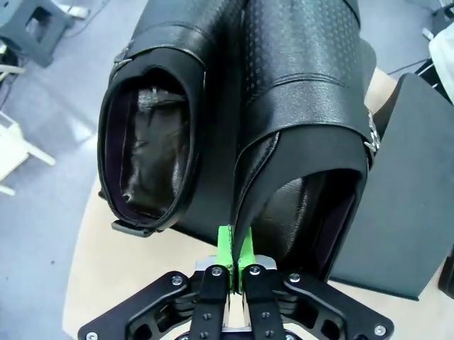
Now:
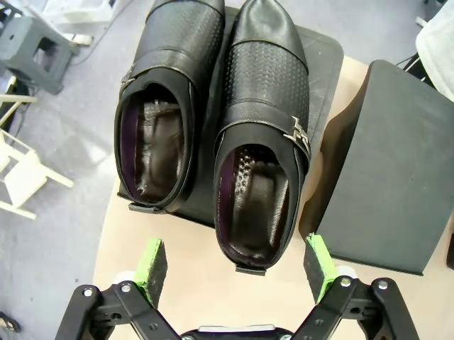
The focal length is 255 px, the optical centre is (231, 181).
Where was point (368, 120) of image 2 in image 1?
[391, 136]
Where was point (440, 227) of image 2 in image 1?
[441, 252]
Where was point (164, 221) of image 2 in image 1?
hidden
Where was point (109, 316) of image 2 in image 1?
on the gripper
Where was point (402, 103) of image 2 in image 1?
[427, 123]
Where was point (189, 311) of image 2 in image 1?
hidden
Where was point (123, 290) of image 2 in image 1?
on the gripper
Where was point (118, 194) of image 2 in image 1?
[100, 194]
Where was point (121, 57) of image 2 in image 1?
[116, 33]
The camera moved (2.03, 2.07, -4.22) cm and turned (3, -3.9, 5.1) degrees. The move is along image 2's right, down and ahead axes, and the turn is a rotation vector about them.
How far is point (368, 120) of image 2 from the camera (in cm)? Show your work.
In image 1: (391, 136)
Lens distortion: too large to triangulate
Depth by eye ≈ 26.2 cm
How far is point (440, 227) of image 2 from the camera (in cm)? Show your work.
In image 1: (441, 252)
Lens distortion: too large to triangulate
Depth by eye ≈ 28.4 cm
